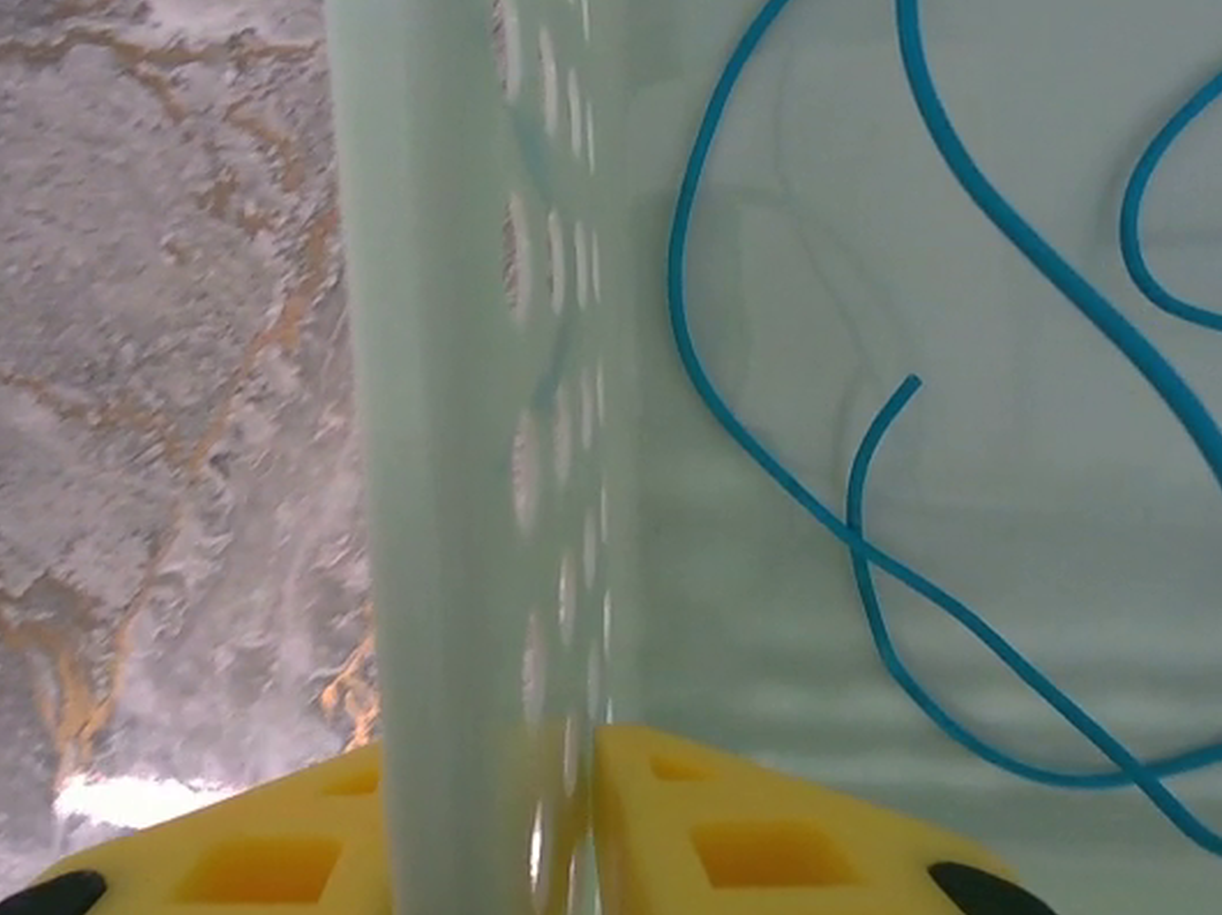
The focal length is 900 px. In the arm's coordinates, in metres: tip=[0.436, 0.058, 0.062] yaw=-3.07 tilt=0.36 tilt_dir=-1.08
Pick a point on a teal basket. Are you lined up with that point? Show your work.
Teal basket: pixel (720, 632)
Where the gripper would land: (558, 631)
Error right in the image ≈ 0.024 m
Error up in the image ≈ 0.001 m
Image right, in the arm's axes = (cos(yaw), sin(yaw)) = (cos(-3.07), sin(-3.07)) = (-0.997, -0.072)
Image up, in the arm's axes = (-sin(yaw), cos(yaw)) = (0.072, -0.997)
Move = error right × image right + error up × image up = 0.024 × (-0.997, -0.072) + 0.001 × (0.072, -0.997) = (-0.024, -0.003) m
Goal = tip + move = (0.436, 0.058) + (-0.024, -0.003) = (0.412, 0.055) m
Distance to move = √((-0.024)² + (-0.003)²) = 0.024 m
Lined up (within 0.02 m)? 0.024 ≥ 0.02, so no
